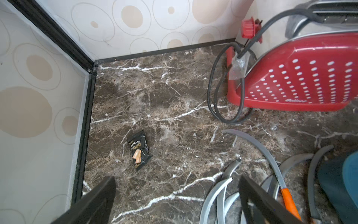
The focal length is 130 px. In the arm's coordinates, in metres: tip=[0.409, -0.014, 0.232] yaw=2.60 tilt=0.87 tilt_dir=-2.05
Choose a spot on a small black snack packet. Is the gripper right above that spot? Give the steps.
Small black snack packet: pixel (138, 150)
Going straight down, the gripper lands at: (185, 172)
Offset right in the picture ≈ -0.113 m
Offset up in the picture ≈ 0.046 m
Picture right, in the arm's axes = (cos(yaw), sin(yaw)) = (cos(2.60), sin(2.60)) = (-0.857, 0.516)
Picture up, in the arm's axes = (-sin(yaw), cos(yaw)) = (-0.516, -0.857)
Move = offset right * picture right + offset up * picture up = -0.113 * (-0.857, 0.516) + 0.046 * (-0.516, -0.857) = (0.073, -0.098) m
Target = tip + move = (0.409, -0.014) + (0.073, -0.098) = (0.482, -0.112) m
Length of the move = sqrt(0.073^2 + (-0.098)^2) = 0.122 m
Lined up (within 0.02 m)? 0.122 >= 0.02, so no
